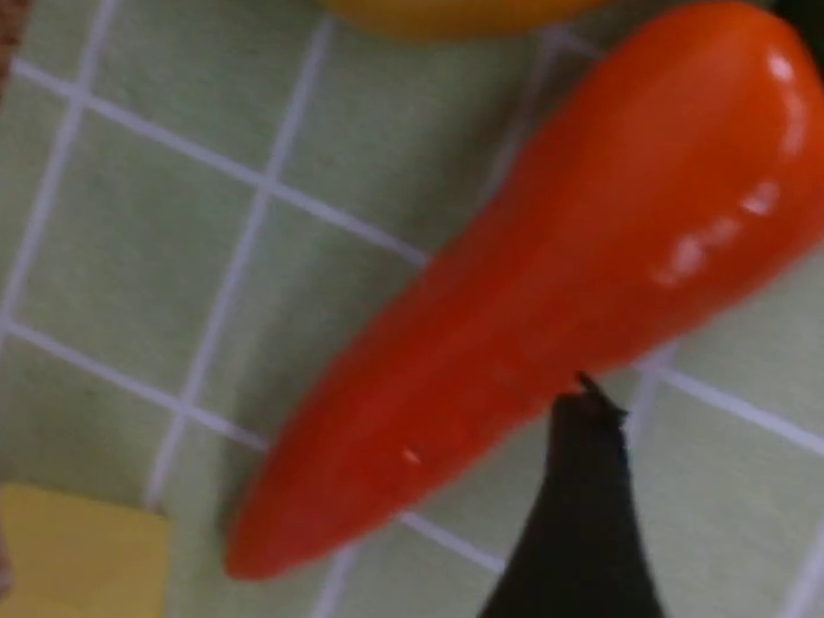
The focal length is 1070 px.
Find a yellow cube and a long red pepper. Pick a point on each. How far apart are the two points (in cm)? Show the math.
Yellow cube: pixel (55, 560), depth ~ 19.1 cm
Long red pepper: pixel (590, 260), depth ~ 15.1 cm
Difference in the image plane ~ 10.5 cm
Depth difference = 19.1 - 15.1 = 4.0 cm
Distance = sqrt(difference in the image plane**2 + depth difference**2) = sqrt(10.5**2 + 4.0**2) = 11.2 cm
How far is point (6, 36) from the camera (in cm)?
18.8
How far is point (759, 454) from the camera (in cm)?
18.8
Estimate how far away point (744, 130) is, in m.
0.143
